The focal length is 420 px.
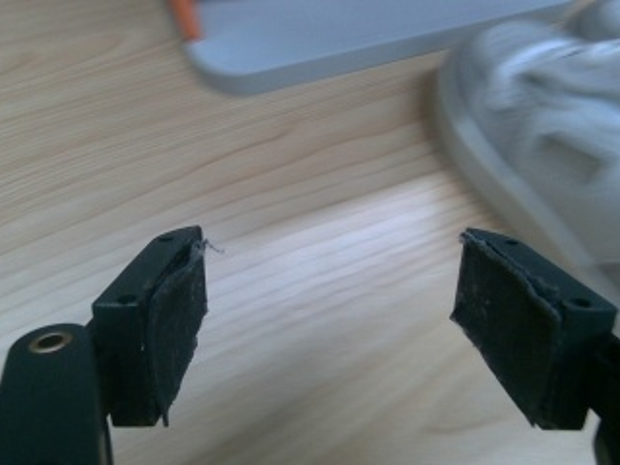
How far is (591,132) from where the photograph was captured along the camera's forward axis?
0.137m

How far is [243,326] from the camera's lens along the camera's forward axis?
0.461 ft

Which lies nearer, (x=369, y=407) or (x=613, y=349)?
(x=613, y=349)

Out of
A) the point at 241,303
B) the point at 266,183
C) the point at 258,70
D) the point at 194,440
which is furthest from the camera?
the point at 258,70

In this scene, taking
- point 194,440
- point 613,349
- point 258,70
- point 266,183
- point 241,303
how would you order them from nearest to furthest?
point 613,349 → point 194,440 → point 241,303 → point 266,183 → point 258,70

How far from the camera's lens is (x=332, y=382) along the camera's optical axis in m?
0.135

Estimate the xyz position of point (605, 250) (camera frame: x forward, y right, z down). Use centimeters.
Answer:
(13.8, 9.5, 0.6)

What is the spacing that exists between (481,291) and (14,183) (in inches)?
6.65

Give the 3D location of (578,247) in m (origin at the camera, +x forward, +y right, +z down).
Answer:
(0.146, 0.091, 0.005)

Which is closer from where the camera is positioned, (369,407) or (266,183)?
(369,407)

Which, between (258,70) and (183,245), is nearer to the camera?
(183,245)

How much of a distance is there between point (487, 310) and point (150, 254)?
67 millimetres

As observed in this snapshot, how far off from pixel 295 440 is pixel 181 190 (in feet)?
0.330

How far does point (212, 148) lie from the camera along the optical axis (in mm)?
179

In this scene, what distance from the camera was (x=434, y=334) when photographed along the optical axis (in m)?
0.148

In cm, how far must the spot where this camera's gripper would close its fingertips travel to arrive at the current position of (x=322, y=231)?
5.1

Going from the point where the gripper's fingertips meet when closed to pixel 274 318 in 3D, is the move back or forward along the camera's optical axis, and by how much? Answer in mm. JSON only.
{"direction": "forward", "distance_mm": 29}

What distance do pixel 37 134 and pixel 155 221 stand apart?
6.9 centimetres

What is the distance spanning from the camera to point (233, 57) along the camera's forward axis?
198 millimetres

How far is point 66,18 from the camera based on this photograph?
8.38 inches

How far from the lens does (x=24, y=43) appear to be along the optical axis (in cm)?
19.9

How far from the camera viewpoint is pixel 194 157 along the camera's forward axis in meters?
0.175

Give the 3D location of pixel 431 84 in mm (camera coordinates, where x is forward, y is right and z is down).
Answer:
(219, 62, -76)

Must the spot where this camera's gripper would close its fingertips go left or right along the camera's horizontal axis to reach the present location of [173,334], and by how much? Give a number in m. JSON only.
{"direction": "left", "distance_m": 0.029}

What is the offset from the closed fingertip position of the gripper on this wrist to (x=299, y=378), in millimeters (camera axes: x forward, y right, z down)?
(20, -8, 39)

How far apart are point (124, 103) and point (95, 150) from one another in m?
0.029

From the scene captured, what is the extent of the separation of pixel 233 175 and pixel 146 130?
45 mm
